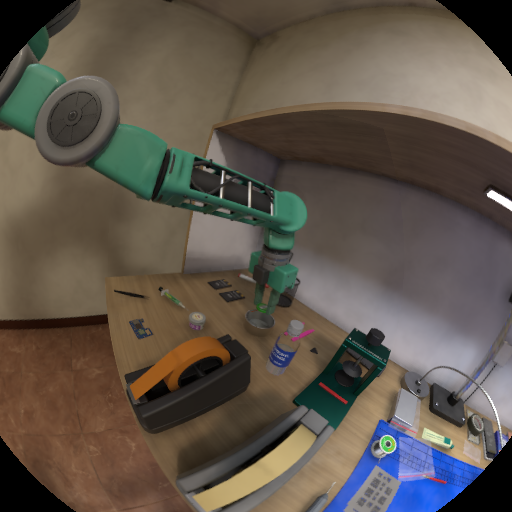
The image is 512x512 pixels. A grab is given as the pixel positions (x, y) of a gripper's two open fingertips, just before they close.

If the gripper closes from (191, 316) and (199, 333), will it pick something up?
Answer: Yes

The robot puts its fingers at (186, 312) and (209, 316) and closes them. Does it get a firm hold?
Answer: No

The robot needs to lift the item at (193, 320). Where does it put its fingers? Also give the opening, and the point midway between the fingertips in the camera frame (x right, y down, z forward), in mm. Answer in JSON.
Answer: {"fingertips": [[184, 322], [208, 325]], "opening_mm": 62, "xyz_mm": [-149, 171, 437]}

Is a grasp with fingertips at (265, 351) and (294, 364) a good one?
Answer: Yes

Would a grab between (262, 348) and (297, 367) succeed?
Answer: Yes

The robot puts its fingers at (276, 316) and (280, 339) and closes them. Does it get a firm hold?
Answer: No

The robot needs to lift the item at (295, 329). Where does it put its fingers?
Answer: [[280, 330], [302, 340]]

